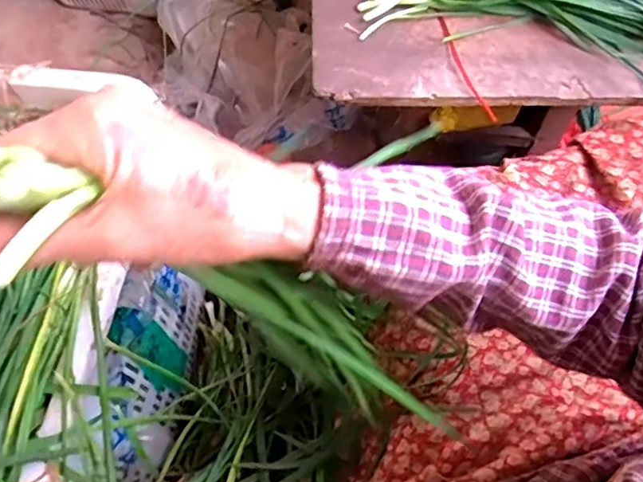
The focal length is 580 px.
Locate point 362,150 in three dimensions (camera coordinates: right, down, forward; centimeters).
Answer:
(7.7, -16.7, 105.9)

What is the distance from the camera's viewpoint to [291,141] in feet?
3.492

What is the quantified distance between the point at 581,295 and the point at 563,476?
0.576 ft

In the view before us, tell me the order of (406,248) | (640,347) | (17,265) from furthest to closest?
(640,347), (406,248), (17,265)

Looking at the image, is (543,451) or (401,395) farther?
(543,451)

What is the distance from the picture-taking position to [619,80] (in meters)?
0.592

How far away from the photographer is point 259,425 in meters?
0.659

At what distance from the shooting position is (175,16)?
1106 mm

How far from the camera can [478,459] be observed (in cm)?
42.8

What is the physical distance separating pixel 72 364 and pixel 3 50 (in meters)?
1.096

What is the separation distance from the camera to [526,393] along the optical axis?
1.462 ft

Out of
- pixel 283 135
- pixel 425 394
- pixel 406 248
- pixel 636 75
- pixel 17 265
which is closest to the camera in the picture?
pixel 17 265

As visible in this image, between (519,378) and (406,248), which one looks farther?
(519,378)

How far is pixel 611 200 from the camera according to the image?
19.49 inches

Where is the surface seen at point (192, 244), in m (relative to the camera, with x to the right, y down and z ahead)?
(-0.050, 0.001, 0.234)

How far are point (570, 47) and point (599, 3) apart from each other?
0.054 meters

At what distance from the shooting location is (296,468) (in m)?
0.569

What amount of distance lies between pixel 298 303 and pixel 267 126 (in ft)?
2.588

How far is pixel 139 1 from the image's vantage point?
124.7 cm

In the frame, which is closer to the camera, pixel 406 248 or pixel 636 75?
pixel 406 248

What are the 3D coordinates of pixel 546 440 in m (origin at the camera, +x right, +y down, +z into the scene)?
(0.168, 0.149, 0.411)

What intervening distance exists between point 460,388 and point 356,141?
2.230ft

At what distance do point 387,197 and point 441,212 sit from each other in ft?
0.094
